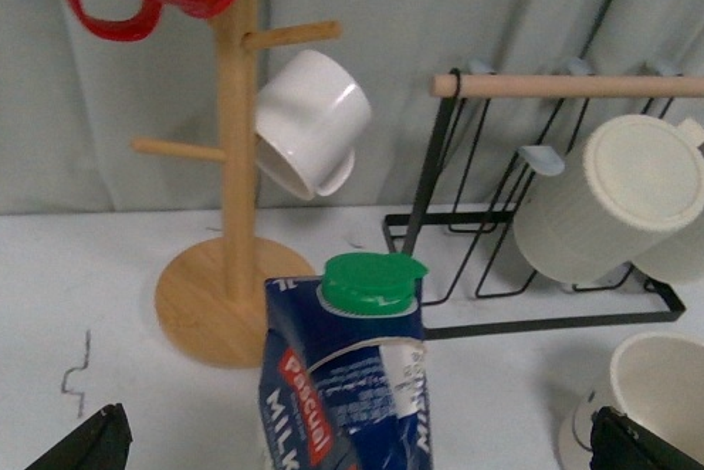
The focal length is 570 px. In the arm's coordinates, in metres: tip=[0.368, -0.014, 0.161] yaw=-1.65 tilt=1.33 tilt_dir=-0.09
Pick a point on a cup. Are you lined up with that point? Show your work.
Cup: at (312, 105)
Spot straight below the gripper: below the image
Offset right in the image ~ 0.004 m
Offset up in the image ~ 0.258 m
Image right, in the arm's axes = (cos(yaw), sin(yaw)) = (cos(-1.65), sin(-1.65)) = (-0.079, -0.997)
Image up, in the arm's axes = (-sin(yaw), cos(yaw)) = (0.997, -0.079)
Move = offset right * image right + offset up * image up = 0.004 * (-0.079, -0.997) + 0.258 * (0.997, -0.079) = (0.257, -0.024) m
Target = tip + move = (0.368, -0.014) + (0.257, -0.024) = (0.625, -0.038) m
Distance to move = sqrt(0.257**2 + (-0.024)**2) = 0.258 m
Lined up (within 0.02 m)? 0.258 >= 0.02, so no
